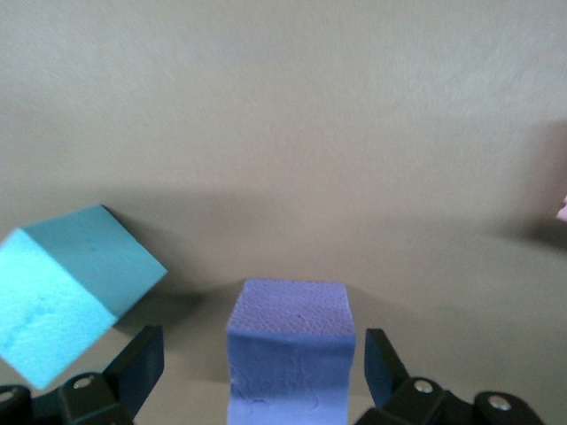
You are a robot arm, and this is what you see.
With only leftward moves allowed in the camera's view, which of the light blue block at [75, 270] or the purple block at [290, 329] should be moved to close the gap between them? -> the purple block
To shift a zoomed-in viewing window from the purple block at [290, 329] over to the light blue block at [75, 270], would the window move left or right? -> left
